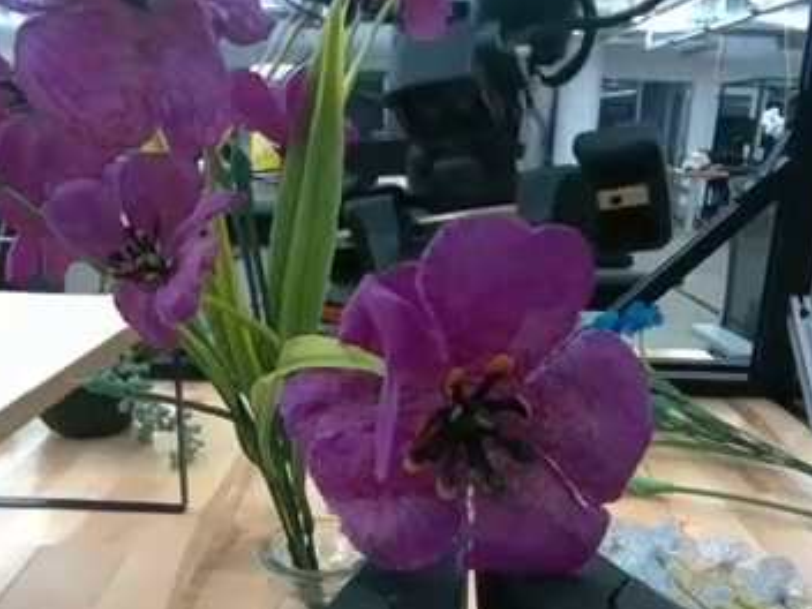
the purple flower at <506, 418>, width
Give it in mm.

38 millimeters.

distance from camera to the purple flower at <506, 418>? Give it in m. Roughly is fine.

0.08 meters.

